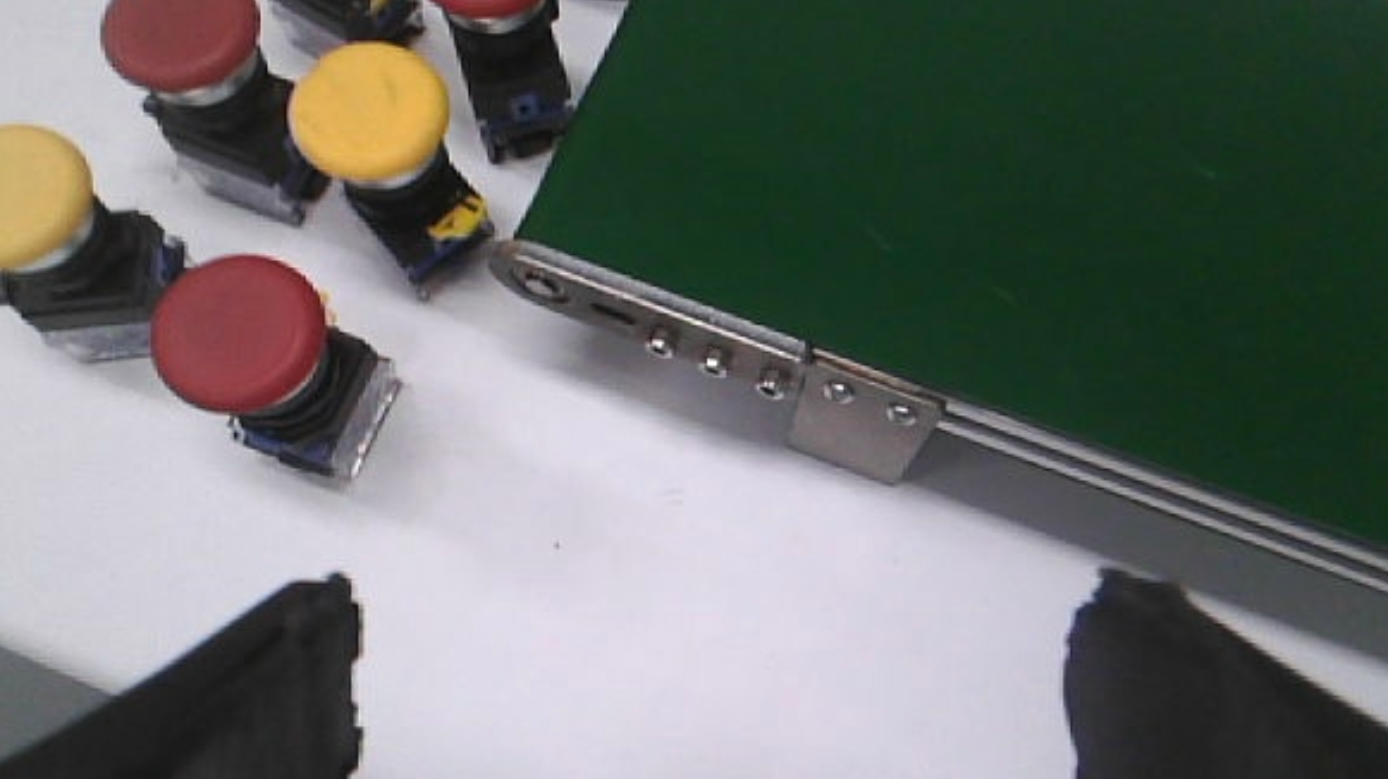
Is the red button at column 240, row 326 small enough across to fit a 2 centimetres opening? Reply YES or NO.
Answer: NO
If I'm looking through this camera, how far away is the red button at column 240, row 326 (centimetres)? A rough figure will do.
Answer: The red button at column 240, row 326 sits about 26 centimetres away.
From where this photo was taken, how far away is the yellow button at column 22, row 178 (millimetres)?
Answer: Roughly 277 millimetres from the viewpoint.
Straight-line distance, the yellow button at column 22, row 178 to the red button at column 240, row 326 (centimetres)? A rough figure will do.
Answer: I get 7 centimetres.
